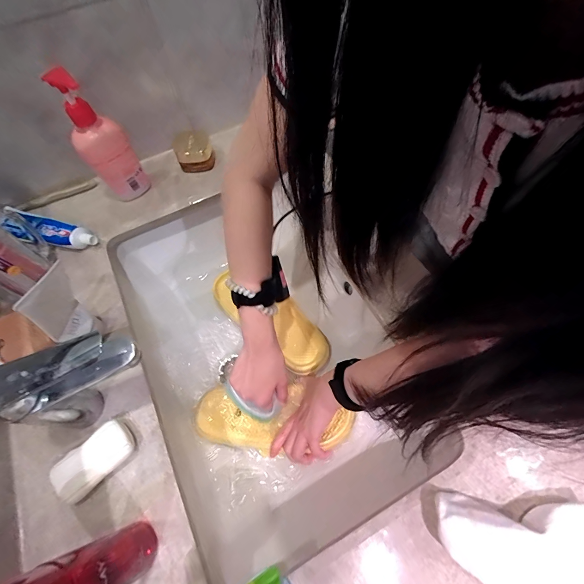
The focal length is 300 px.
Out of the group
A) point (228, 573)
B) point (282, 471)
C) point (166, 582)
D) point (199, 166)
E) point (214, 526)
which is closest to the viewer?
point (166, 582)

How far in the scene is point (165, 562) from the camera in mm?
303

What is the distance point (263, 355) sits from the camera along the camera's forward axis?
41.2cm

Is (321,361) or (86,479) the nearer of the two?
(86,479)

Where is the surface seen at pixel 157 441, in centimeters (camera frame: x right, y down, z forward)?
(-15.8, 17.6, 35.4)

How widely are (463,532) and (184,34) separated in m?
0.702

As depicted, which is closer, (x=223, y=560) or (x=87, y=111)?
(x=223, y=560)

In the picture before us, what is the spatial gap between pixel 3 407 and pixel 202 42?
0.539 m

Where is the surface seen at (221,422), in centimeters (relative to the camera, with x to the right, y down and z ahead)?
(-11.7, 21.5, 49.7)

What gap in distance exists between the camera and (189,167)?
542 millimetres

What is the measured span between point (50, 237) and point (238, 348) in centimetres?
35.5

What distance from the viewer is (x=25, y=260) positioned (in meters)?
0.403

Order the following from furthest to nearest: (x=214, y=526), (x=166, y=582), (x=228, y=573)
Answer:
1. (x=214, y=526)
2. (x=228, y=573)
3. (x=166, y=582)

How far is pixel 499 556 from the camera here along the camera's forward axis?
10.74 inches

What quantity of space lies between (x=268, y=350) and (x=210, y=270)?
271 mm

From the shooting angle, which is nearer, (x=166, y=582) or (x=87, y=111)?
(x=166, y=582)

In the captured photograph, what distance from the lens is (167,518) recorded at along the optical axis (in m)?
0.320

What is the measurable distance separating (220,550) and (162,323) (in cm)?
35.8

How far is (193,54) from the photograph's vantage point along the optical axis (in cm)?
47.5

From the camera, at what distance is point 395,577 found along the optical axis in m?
0.287

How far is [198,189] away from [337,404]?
0.426 meters

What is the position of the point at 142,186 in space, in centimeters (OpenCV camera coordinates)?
(-25.7, -18.1, 51.7)

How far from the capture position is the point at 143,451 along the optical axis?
352mm
